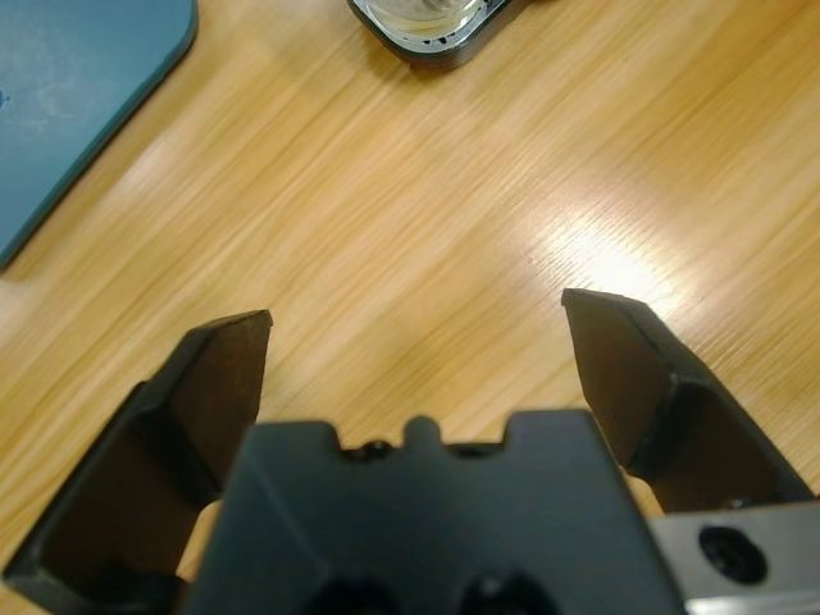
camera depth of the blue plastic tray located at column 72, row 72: 22.7 centimetres.
